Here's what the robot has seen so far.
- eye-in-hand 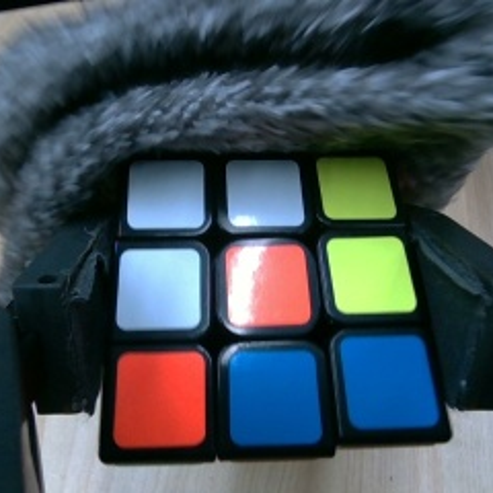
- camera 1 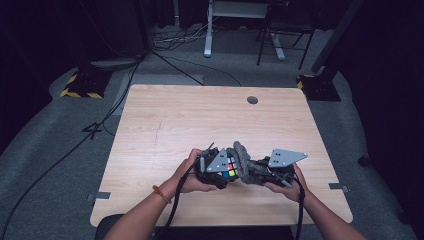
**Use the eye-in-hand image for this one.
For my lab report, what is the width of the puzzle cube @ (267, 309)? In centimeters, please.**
5.7 cm

